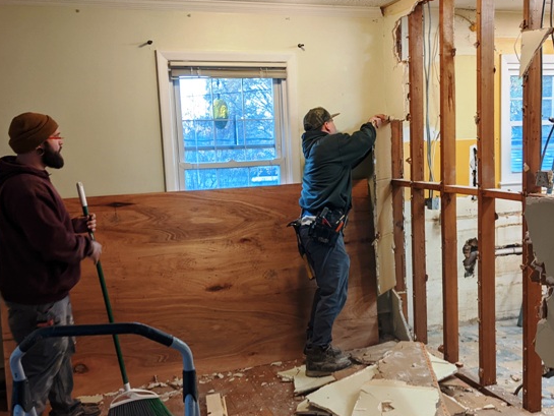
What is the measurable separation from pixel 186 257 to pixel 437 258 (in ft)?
6.73

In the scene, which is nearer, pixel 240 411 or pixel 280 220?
pixel 240 411

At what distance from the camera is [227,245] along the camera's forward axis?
3.86 metres

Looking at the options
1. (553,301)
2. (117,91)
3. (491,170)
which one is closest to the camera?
(553,301)

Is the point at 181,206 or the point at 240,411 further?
the point at 181,206

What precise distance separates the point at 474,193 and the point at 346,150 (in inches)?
33.3

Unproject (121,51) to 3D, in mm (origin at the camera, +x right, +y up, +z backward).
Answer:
(-948, 957, -3747)

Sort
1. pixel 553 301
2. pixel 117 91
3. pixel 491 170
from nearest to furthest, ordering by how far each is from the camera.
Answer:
pixel 553 301
pixel 491 170
pixel 117 91

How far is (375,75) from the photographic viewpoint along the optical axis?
4196 mm

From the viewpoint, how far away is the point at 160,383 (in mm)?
3625

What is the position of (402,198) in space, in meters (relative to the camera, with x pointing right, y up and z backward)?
(0.88, 0.06, -4.14)

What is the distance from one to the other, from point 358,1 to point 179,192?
5.63ft

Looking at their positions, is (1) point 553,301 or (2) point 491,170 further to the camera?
(2) point 491,170

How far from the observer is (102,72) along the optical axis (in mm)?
3727

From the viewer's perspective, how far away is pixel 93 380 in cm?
359

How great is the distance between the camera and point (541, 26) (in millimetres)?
2642

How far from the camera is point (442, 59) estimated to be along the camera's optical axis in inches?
131

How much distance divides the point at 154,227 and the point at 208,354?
87cm

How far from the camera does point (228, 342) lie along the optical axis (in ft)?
12.6

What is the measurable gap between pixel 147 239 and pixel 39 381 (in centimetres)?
118

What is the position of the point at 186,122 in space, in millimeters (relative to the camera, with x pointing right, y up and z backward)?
(-579, 549, -3905)

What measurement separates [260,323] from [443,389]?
1243mm

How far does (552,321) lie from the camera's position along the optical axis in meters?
2.63
